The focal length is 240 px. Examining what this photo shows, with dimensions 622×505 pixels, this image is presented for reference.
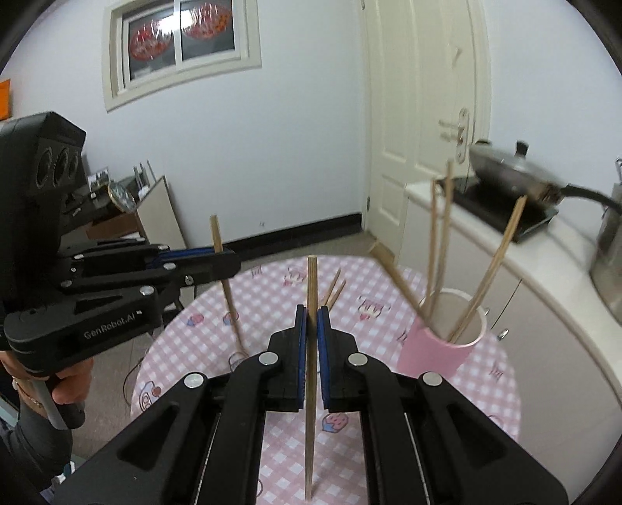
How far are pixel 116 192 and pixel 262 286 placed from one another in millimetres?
894

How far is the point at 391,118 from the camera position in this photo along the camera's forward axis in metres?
1.200

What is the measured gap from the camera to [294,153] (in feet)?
4.891

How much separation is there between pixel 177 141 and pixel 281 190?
2.582ft

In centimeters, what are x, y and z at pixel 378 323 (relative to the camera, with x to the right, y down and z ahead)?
(10.3, 10.6, 34.5)

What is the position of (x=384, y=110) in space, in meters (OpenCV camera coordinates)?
(0.456, -0.874, 1.231)

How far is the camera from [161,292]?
0.098 m

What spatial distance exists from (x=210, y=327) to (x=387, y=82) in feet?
4.858

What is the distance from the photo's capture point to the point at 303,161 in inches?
60.66

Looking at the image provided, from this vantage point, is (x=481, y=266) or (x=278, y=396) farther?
(x=481, y=266)

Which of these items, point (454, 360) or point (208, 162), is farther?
point (208, 162)

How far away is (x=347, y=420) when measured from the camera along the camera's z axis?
229 mm

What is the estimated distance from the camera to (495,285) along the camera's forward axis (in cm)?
37.9

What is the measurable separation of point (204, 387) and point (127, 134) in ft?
5.493

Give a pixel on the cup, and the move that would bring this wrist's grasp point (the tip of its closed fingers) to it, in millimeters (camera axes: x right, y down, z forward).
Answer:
(439, 350), offset (125, 57, 66)

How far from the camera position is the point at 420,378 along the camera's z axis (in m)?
0.066

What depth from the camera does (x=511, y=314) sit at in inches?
13.56

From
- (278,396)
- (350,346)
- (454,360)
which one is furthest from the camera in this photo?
(454,360)
